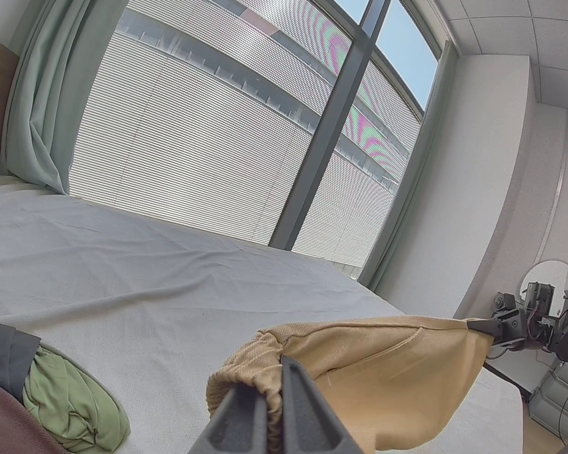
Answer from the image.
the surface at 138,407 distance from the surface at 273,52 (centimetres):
156.1
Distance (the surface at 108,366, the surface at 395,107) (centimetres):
228.6
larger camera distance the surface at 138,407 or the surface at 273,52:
surface at 273,52
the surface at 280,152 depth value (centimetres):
143.4
